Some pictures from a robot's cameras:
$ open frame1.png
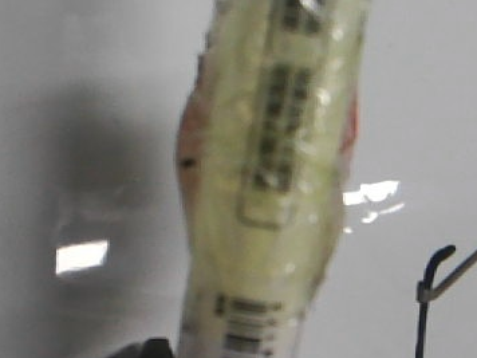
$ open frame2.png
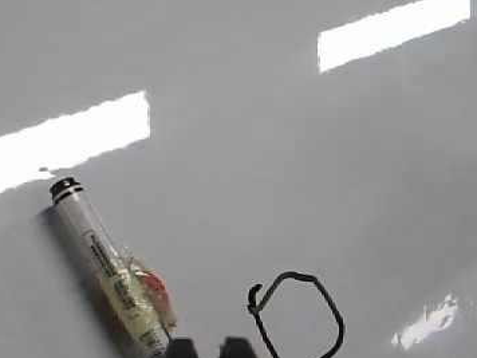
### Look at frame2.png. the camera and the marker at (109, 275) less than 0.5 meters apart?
yes

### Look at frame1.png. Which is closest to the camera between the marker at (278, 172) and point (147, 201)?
the marker at (278, 172)

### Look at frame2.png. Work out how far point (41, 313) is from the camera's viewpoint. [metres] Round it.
0.29 meters

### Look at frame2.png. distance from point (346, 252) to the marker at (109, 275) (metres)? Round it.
0.15 meters

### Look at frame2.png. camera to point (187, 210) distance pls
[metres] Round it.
0.35 meters

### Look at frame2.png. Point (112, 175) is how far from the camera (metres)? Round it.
0.34 meters

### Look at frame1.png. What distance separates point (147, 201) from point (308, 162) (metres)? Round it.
0.05 meters

